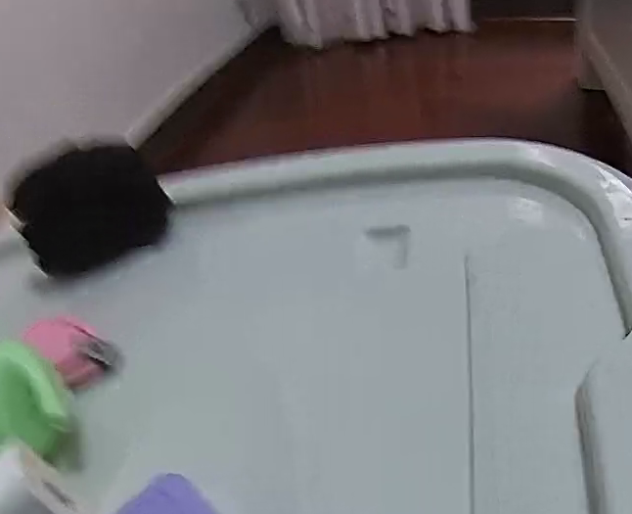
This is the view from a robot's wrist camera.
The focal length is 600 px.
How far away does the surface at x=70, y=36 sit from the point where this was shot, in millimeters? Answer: Estimated at 1083 mm.
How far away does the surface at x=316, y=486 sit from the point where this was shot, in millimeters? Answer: Estimated at 148 mm.
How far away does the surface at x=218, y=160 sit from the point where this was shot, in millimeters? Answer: Estimated at 1389 mm.
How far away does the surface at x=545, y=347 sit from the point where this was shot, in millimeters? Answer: Estimated at 167 mm.
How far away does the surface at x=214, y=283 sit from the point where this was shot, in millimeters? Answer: Estimated at 236 mm.
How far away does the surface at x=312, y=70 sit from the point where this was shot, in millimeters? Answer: Estimated at 1773 mm.
